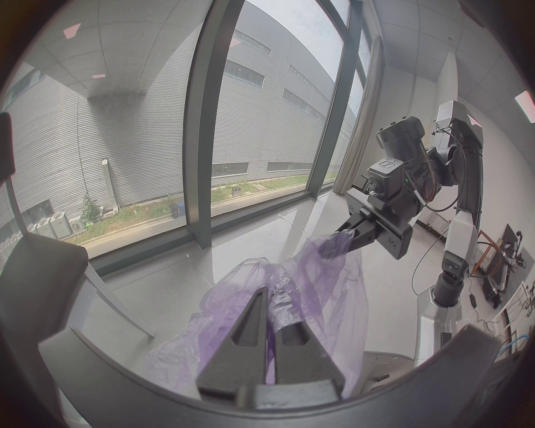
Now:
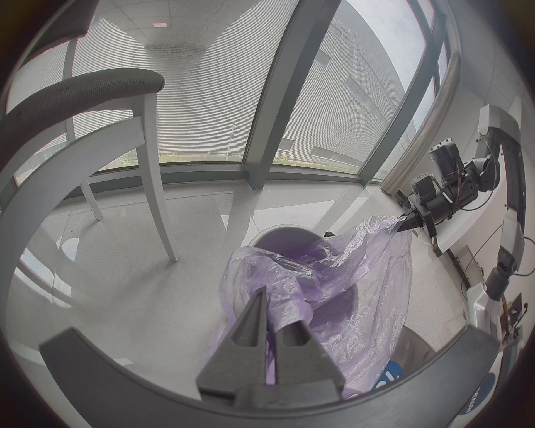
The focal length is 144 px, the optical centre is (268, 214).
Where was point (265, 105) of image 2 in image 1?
[188, 174]
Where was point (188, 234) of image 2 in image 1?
[156, 311]
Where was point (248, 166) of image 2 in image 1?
[192, 227]
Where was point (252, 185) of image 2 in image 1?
[201, 245]
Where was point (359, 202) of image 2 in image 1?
[313, 220]
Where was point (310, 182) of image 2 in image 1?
[258, 218]
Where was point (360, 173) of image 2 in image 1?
[309, 185]
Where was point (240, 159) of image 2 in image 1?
[184, 222]
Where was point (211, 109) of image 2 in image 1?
[143, 192]
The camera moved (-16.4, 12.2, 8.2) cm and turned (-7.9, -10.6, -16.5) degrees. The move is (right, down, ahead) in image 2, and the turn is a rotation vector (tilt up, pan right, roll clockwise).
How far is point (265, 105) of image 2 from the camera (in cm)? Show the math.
Same point in image 1: (188, 174)
Lens distortion: too large to triangulate
Estimated depth ≈ 53.3 cm
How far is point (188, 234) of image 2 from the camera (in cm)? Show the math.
Same point in image 1: (156, 311)
Lens distortion: too large to triangulate
Estimated depth ≈ 45.5 cm
